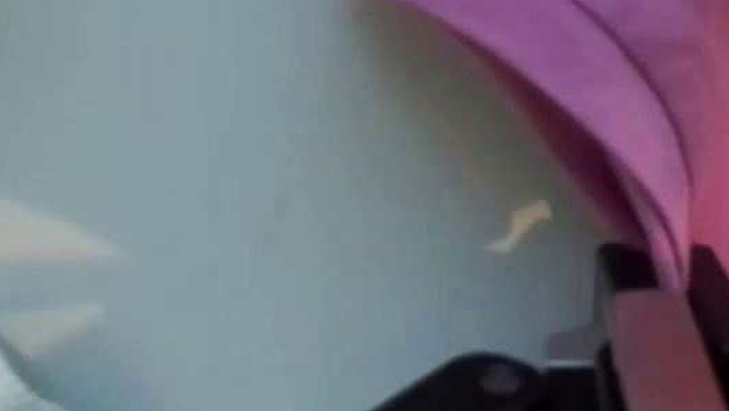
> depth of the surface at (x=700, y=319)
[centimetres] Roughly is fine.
Approx. 15 centimetres.
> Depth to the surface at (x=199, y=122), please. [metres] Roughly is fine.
Approx. 0.19 metres.
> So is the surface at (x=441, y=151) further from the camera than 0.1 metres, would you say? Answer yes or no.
Yes.
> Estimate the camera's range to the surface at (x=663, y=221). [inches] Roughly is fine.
Approx. 6 inches.
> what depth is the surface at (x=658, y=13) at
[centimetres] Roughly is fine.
Approx. 15 centimetres.
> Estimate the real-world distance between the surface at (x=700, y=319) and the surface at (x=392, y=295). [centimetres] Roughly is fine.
Approx. 7 centimetres.
